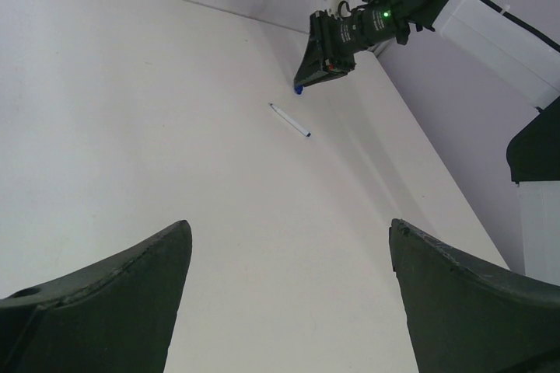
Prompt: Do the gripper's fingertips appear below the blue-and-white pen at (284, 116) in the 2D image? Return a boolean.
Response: True

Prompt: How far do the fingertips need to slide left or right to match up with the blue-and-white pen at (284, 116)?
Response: Left 14 mm

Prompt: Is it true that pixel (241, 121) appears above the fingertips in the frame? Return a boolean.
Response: True

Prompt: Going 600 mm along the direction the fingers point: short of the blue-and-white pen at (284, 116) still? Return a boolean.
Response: False

